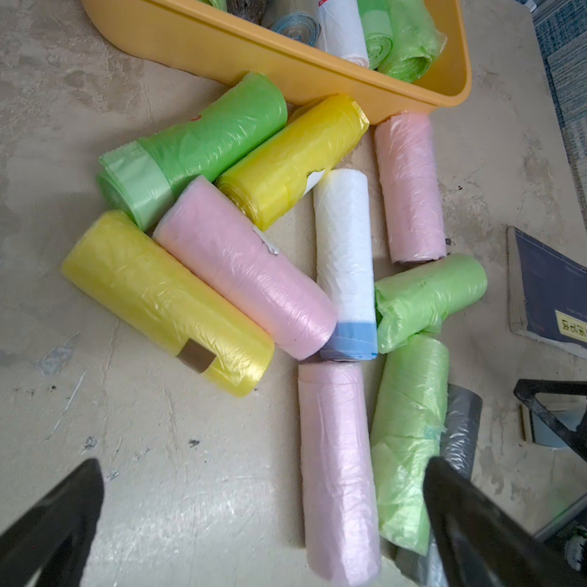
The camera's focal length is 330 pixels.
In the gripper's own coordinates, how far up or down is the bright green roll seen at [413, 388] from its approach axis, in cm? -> Down 9.6 centimetres.
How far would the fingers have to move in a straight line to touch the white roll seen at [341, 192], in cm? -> About 21.8 centimetres.
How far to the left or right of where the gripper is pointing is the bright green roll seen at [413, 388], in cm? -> Right 11.7 centimetres.
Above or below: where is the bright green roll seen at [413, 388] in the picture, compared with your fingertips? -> Above.
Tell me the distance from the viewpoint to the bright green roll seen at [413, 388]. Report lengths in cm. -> About 25.8 centimetres.
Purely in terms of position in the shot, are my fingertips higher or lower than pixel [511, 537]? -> Higher.
